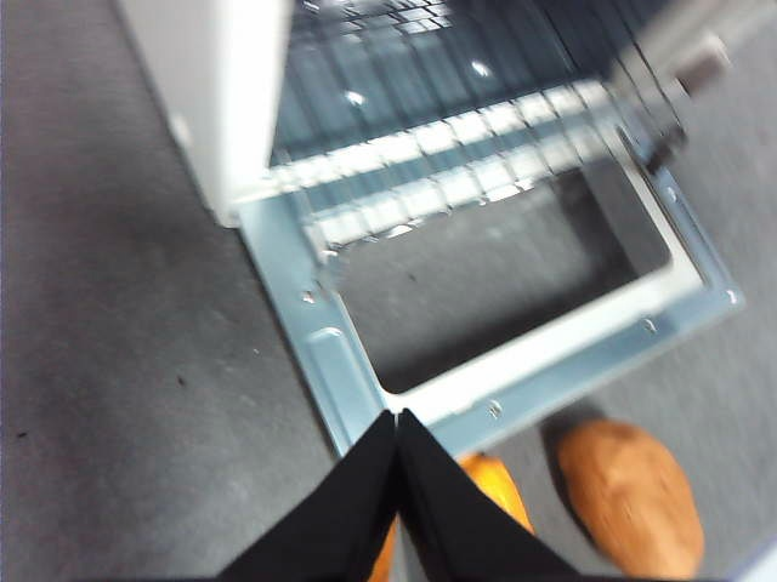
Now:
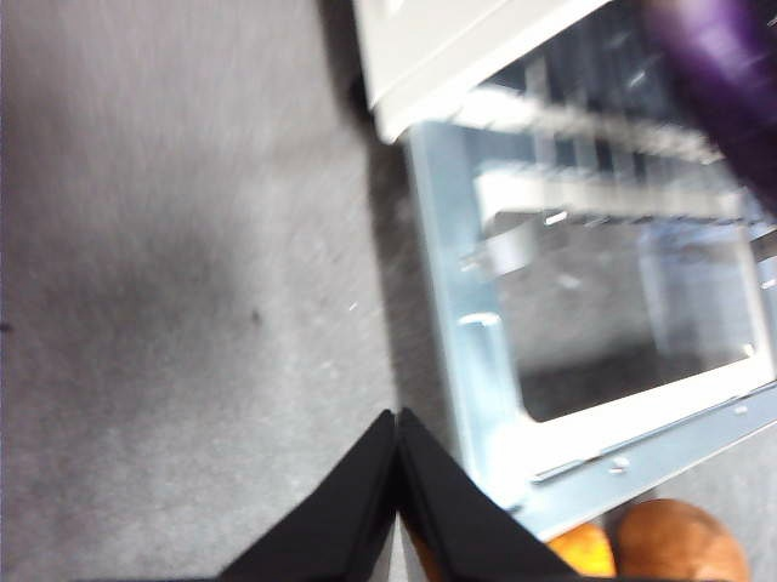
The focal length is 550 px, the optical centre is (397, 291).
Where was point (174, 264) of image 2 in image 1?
[115, 365]
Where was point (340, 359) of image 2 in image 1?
[254, 390]
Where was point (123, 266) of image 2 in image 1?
[82, 376]
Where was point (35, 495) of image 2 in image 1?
[63, 526]
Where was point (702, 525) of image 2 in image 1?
[614, 436]
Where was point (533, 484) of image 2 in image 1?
hidden
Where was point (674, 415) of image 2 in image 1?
[559, 350]
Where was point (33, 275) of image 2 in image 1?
[30, 400]
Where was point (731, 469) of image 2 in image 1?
[709, 373]
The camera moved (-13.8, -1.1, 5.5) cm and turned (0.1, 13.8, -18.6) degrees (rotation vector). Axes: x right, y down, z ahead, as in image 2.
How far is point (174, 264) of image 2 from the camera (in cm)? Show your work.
In image 1: (115, 365)
Lens distortion: small
Corrected for the turn = (115, 365) rotated by (-0.1, -13.8, 18.6) degrees = (-90, 245)
Disparity in x = -90 - 174 = -264 px
Pixels from centre = -90 - 397 = -487 px
Depth = (focal length * move right - pixels from centre * move ahead) / disparity = (550 * (-13.8) - (-487) * 5.5) / (-264) = (-7590 - (-2678.5)) / (-264) = -4911.5 / (-264) = 18.6 cm
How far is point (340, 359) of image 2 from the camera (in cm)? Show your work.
In image 1: (254, 390)
Lens distortion: small
Corrected for the turn = (254, 390) rotated by (-0.1, -13.8, 18.6) degrees = (74, 322)
Disparity in x = 74 - 340 = -266 px
Pixels from centre = 74 - 397 = -323 px
Depth = (focal length * move right - pixels from centre * move ahead) / disparity = (550 * (-13.8) - (-323) * 5.5) / (-266) = (-7590 - (-1776.5)) / (-266) = -5813.5 / (-266) = 21.9 cm
